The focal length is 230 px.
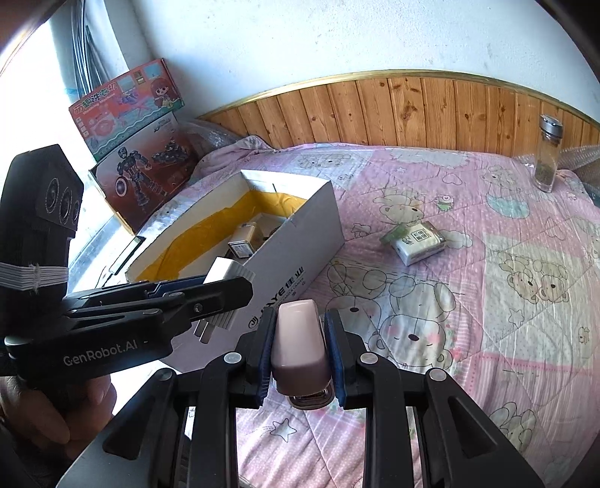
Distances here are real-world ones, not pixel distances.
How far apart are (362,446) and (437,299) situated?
204 millimetres

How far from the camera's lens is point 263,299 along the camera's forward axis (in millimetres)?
271

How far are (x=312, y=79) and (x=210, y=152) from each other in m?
0.53

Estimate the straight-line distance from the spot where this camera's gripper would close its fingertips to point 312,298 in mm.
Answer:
202

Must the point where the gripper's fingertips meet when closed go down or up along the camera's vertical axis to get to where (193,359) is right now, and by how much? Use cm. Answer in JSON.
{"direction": "down", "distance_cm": 8.1}

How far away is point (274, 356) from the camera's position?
3.47 inches

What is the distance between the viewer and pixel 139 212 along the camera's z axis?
0.73 meters

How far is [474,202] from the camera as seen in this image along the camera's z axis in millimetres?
352

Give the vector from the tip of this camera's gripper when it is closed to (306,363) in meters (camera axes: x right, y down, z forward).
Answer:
(0.001, 0.006, -0.046)

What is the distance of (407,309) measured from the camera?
268 mm

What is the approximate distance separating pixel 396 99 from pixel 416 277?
50.2 cm

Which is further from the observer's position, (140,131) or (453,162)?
(140,131)

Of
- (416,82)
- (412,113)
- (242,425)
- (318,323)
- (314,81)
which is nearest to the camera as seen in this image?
(318,323)

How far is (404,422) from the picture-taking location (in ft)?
0.16

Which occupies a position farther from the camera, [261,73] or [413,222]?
[261,73]

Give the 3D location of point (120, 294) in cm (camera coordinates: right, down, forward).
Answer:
(-12.0, 2.7, 11.8)

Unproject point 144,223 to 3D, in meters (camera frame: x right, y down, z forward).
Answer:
(-0.609, -0.121, 0.750)

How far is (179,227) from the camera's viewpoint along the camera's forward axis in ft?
1.24

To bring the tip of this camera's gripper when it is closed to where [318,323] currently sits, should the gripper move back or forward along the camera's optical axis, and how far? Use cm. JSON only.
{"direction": "back", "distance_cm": 2.1}

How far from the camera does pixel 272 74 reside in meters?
0.57

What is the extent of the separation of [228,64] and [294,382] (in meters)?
0.92

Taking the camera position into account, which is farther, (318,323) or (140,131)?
(140,131)

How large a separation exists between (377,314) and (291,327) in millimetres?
208

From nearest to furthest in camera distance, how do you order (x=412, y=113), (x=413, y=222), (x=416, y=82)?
(x=413, y=222)
(x=416, y=82)
(x=412, y=113)

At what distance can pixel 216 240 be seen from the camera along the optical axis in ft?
1.46

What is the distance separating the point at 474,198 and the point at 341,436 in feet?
1.54

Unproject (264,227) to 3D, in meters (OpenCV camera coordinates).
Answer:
(-0.072, -0.056, 0.473)
